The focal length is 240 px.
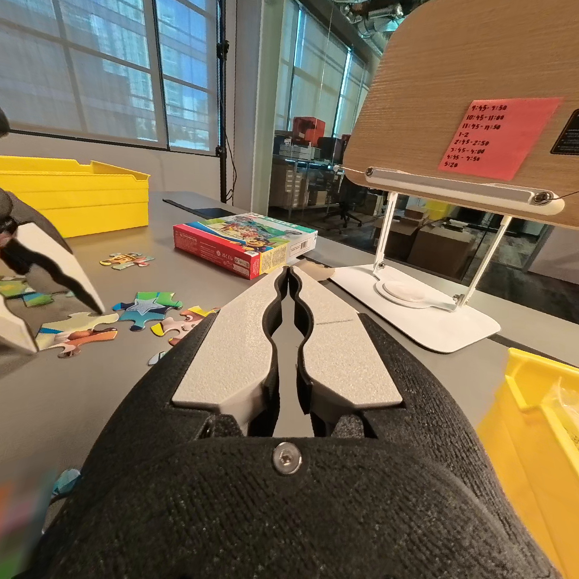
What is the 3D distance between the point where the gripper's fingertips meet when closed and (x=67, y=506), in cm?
12.7

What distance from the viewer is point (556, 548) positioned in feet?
0.235

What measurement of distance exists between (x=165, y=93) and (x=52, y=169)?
3.034m

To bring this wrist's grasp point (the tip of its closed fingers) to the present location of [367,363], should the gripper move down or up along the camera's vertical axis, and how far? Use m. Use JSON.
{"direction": "down", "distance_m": 0.036}

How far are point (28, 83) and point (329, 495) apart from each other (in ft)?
10.843

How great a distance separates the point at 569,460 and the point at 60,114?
3.347 m

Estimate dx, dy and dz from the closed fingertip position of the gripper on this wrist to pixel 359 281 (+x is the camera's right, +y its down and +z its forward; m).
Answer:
(0.118, 0.000, 0.255)

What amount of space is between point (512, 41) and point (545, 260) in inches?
150.00

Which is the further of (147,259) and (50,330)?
(147,259)

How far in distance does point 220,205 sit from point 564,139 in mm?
757

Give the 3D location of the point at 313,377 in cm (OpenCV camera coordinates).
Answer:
(0.7, 2.6, 7.1)

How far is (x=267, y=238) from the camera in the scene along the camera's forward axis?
0.421 m

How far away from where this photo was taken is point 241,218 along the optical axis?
0.522 metres

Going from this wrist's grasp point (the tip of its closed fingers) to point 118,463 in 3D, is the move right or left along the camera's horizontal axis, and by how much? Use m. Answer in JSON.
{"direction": "left", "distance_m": 0.037}

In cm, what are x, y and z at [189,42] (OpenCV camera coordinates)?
(-110.3, -272.1, 268.1)

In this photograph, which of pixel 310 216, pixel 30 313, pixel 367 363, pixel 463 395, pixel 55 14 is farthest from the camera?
pixel 310 216

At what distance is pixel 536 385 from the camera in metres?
0.113

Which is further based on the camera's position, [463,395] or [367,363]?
[463,395]

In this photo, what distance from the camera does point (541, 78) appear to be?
243 mm

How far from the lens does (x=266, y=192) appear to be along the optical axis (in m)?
3.717

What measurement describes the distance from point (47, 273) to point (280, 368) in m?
0.248

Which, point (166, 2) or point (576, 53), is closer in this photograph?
point (576, 53)

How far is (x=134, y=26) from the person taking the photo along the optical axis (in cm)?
229.7

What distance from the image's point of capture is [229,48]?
292.6cm

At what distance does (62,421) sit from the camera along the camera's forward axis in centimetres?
15.8

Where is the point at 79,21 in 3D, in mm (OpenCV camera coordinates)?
(-1761, -2248, 2036)

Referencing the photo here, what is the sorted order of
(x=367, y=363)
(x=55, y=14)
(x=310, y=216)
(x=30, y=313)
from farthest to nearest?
(x=310, y=216) > (x=55, y=14) > (x=30, y=313) > (x=367, y=363)
